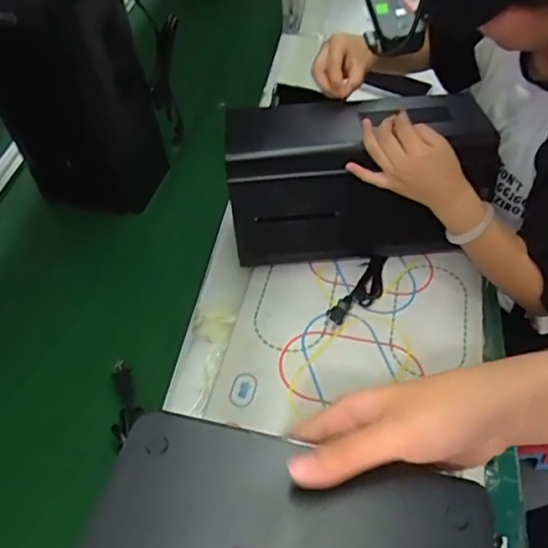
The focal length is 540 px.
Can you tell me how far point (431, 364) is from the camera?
711mm

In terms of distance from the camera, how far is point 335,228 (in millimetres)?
745

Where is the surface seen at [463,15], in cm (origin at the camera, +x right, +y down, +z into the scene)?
(26.9, -36.5, 74.5)

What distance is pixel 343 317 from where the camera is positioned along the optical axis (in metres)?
0.75

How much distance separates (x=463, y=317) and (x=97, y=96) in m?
0.60

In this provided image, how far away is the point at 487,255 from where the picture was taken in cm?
69.1

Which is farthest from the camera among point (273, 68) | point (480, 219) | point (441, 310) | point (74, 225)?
point (273, 68)

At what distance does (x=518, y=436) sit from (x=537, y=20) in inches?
17.36

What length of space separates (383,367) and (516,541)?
0.789 ft

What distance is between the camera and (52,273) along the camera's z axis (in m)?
1.00

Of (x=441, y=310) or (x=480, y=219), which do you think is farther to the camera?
(x=441, y=310)

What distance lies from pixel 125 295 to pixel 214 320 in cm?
32.0

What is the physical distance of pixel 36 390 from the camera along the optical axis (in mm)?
1025

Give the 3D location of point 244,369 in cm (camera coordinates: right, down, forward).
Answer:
(-3.8, 12.3, 71.4)

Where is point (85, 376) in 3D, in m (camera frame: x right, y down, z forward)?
(-0.350, 0.191, 1.042)

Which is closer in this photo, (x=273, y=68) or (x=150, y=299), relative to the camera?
(x=150, y=299)

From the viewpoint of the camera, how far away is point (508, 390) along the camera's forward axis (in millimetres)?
287

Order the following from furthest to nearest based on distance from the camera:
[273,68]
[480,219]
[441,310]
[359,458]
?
1. [273,68]
2. [441,310]
3. [480,219]
4. [359,458]

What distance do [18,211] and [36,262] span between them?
94 millimetres

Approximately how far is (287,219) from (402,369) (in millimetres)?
250

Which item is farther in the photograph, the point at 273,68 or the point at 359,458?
the point at 273,68

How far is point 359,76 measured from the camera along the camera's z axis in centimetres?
71.9

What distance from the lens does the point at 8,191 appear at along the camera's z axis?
944 mm
